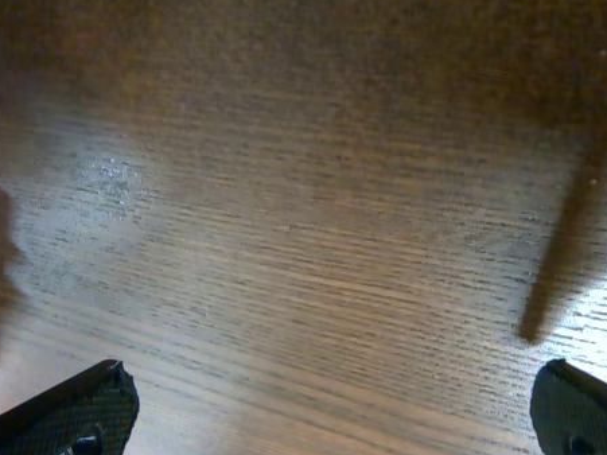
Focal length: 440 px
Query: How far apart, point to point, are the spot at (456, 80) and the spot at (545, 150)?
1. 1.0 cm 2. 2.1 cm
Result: 2
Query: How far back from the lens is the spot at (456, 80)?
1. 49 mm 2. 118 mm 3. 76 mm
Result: 3
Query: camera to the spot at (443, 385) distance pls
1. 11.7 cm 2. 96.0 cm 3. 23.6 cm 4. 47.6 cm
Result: 1
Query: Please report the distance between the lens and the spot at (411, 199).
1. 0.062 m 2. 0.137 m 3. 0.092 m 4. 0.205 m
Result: 3
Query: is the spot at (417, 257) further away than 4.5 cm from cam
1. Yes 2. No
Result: 1
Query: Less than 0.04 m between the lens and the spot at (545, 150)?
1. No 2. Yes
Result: 1
